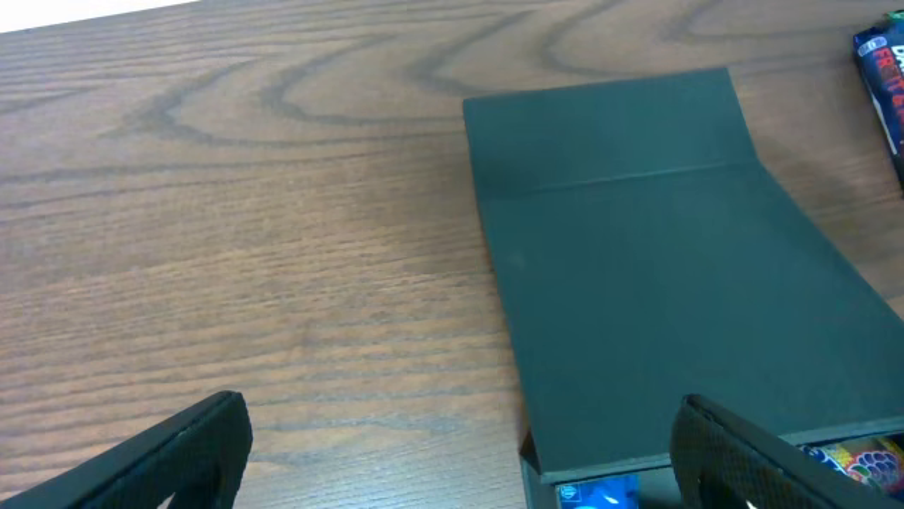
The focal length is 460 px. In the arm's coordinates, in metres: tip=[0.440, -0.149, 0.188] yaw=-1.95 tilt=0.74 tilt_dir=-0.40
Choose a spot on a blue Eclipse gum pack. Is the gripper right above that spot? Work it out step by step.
Blue Eclipse gum pack: pixel (880, 40)
Spot straight below the gripper: (447, 399)
Offset right in the image: about 0.310 m
Offset up in the image: about 0.248 m
Image right, in the arm's axes = (cos(yaw), sin(yaw)) = (cos(-1.95), sin(-1.95)) = (-0.370, -0.929)
Image up, in the arm's axes = (-sin(yaw), cos(yaw)) = (0.929, -0.370)
Move = offset right * image right + offset up * image up = 0.310 * (-0.370, -0.929) + 0.248 * (0.929, -0.370) = (0.116, -0.380) m
New position = tip + move = (0.440, -0.149) + (0.116, -0.380) = (0.556, -0.529) m
Distance to move = sqrt(0.116^2 + (-0.380)^2) = 0.397 m
Lined up (within 0.02 m)? 0.397 >= 0.02, so no
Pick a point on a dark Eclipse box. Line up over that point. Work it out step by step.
Dark Eclipse box: pixel (682, 291)
Spot straight below the gripper: (447, 399)
Offset right in the image: about 0.130 m
Offset up in the image: about 0.058 m
Image right, in the arm's axes = (cos(yaw), sin(yaw)) = (cos(-1.95), sin(-1.95)) = (-0.370, -0.929)
Image up, in the arm's axes = (-sin(yaw), cos(yaw)) = (0.929, -0.370)
Move = offset right * image right + offset up * image up = 0.130 * (-0.370, -0.929) + 0.058 * (0.929, -0.370) = (0.006, -0.142) m
New position = tip + move = (0.440, -0.149) + (0.006, -0.142) = (0.446, -0.291) m
Distance to move = sqrt(0.006^2 + (-0.142)^2) = 0.142 m
Lined up before moving (within 0.02 m)? 0.142 >= 0.02, so no
